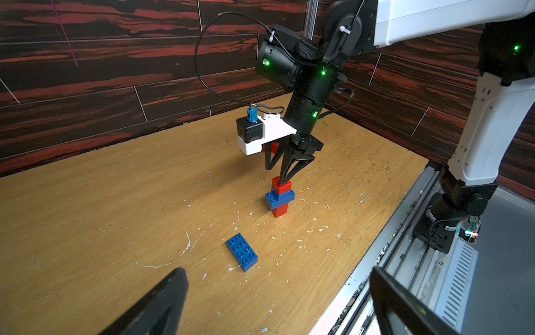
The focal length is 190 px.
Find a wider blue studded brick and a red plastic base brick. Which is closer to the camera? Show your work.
Wider blue studded brick: at (238, 246), depth ≈ 37.1 cm
Red plastic base brick: at (279, 211), depth ≈ 43.9 cm
Comparison: 37.1 < 43.9
Answer: wider blue studded brick
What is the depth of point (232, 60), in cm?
71.3
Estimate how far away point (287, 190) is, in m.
0.41
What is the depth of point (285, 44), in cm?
27.1
